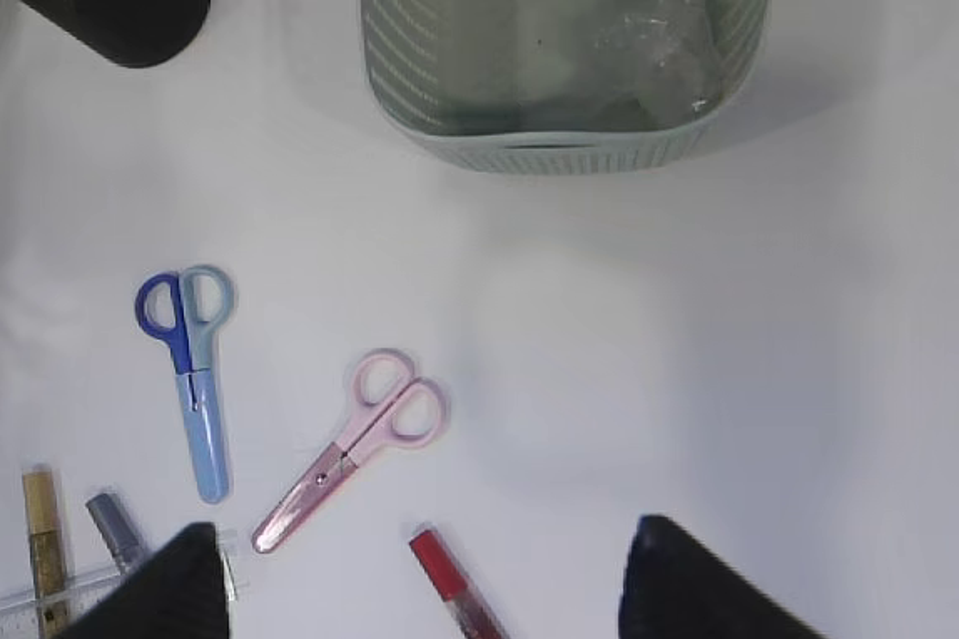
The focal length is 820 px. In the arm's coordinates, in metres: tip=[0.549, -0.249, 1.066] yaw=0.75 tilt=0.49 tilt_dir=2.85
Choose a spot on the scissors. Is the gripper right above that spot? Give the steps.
Scissors: pixel (350, 454)
Going straight down, the gripper lands at: (557, 416)
Offset right in the image ≈ -0.101 m
Offset up in the image ≈ -0.019 m
Image right, in the arm's axes = (cos(yaw), sin(yaw)) = (cos(0.75), sin(0.75)) = (0.732, 0.682)
Image up, in the arm's axes = (-sin(yaw), cos(yaw)) = (-0.682, 0.732)
Move = offset right · image right + offset up · image up = -0.101 · (0.732, 0.682) + (-0.019) · (-0.682, 0.732) = (-0.061, -0.083) m
New position = tip + move = (0.549, -0.249) + (-0.061, -0.083) = (0.488, -0.332) m
Distance to move = √((-0.061)² + (-0.083)²) = 0.103 m
Lined up (within 0.02 m)? 0.103 ≥ 0.02, so no
